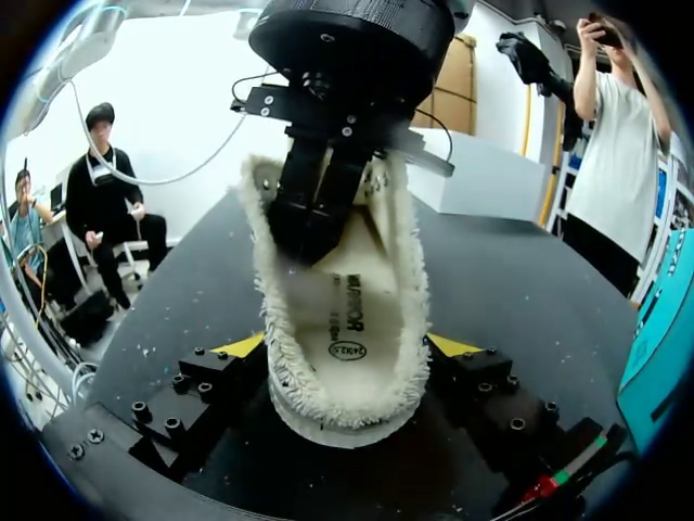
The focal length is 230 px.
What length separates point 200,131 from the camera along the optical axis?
115.8cm

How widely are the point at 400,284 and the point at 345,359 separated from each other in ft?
0.141

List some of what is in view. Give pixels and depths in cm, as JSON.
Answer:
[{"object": "fleece-lined shoe", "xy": [337, 315], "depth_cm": 12.4}]

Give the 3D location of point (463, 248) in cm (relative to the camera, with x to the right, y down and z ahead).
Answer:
(14.4, -1.1, 25.6)

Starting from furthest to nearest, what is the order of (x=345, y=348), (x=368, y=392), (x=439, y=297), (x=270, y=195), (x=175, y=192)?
(x=175, y=192) > (x=439, y=297) > (x=270, y=195) > (x=345, y=348) > (x=368, y=392)

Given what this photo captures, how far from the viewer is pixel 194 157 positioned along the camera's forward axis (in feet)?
4.066

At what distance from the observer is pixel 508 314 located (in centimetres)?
15.5

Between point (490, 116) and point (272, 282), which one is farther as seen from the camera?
point (490, 116)

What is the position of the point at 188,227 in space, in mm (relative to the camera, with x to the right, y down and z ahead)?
(-1250, -233, 1493)

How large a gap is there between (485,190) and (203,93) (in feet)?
5.555

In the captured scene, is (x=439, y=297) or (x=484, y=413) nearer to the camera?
(x=484, y=413)

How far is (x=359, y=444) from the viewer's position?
0.066 m

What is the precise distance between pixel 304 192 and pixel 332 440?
121 mm

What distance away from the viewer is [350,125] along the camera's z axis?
99 millimetres

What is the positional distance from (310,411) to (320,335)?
47 mm

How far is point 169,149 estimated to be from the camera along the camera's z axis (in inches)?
45.33

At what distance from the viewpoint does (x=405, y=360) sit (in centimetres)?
8.1

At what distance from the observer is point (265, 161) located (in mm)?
123
